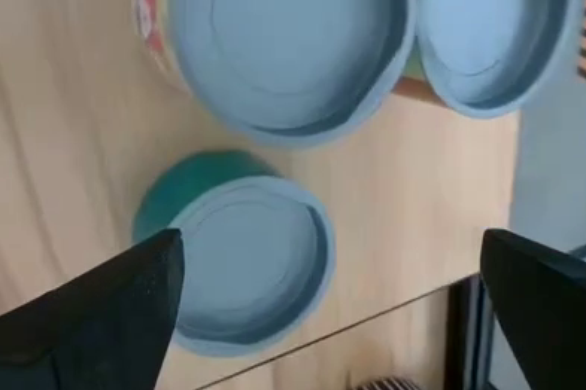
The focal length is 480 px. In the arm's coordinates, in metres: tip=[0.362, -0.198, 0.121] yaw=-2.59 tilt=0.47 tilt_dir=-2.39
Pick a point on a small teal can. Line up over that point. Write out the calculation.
Small teal can: pixel (249, 219)
Going straight down, the gripper lands at: (257, 183)
Offset right in the picture ≈ -0.001 m
Offset up in the picture ≈ -0.013 m
Picture right, in the arm's axes = (cos(yaw), sin(yaw)) = (cos(-2.59), sin(-2.59)) = (-0.852, -0.524)
Picture up, in the arm's axes = (-sin(yaw), cos(yaw)) = (0.524, -0.852)
Move = offset right × picture right + offset up × picture up = -0.001 × (-0.852, -0.524) + (-0.013) × (0.524, -0.852) = (-0.006, 0.012) m
Goal = tip + move = (0.362, -0.198) + (-0.006, 0.012) = (0.356, -0.186) m
Distance to move = √((-0.006)² + 0.012²) = 0.013 m
Already lined up (within 0.02 m)? 0.013 < 0.02, so yes
